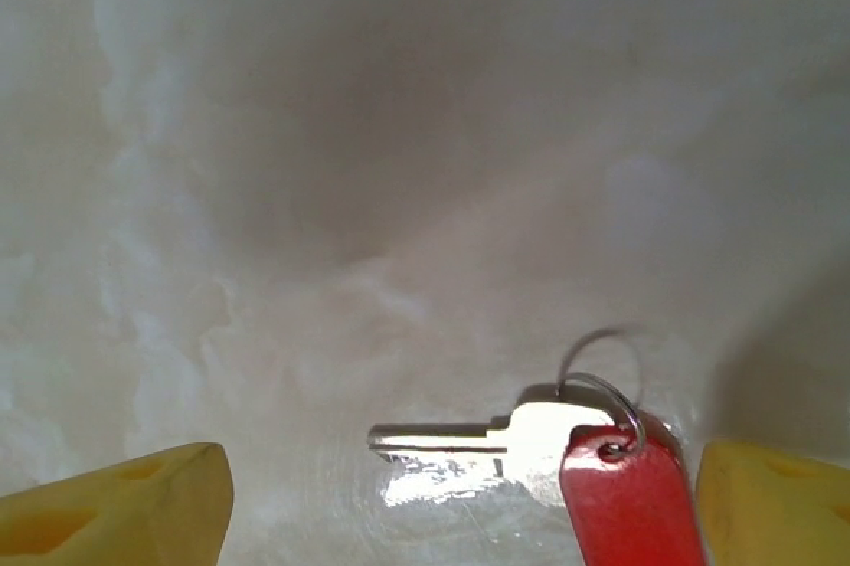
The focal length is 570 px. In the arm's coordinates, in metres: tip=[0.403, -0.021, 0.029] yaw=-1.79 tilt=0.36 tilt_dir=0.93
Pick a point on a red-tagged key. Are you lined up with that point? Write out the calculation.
Red-tagged key: at (484, 439)
Spot straight below the gripper: (497, 405)
Offset right in the image: about -0.002 m
Offset up in the image: about -0.009 m
Image right, in the arm's axes = (cos(yaw), sin(yaw)) = (cos(-1.79), sin(-1.79)) = (-0.217, -0.976)
Image up, in the arm's axes = (-sin(yaw), cos(yaw)) = (0.976, -0.217)
Move = offset right * image right + offset up * image up = -0.002 * (-0.217, -0.976) + (-0.009) * (0.976, -0.217) = (-0.008, 0.004) m
Goal = tip + move = (0.403, -0.021) + (-0.008, 0.004) = (0.395, -0.017) m
Length of the move = sqrt((-0.008)^2 + 0.004^2) = 0.009 m
Lined up (within 0.02 m)? 0.009 < 0.02, so yes
